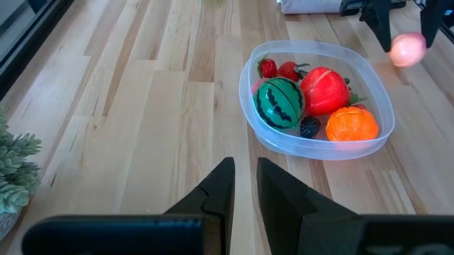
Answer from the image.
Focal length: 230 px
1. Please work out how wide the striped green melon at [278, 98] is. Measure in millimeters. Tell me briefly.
54 mm or so.
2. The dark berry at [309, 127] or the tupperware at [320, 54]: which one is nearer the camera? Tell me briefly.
Pretty sure it's the dark berry.
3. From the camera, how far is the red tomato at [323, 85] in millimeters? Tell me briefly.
I'd estimate 256 mm.
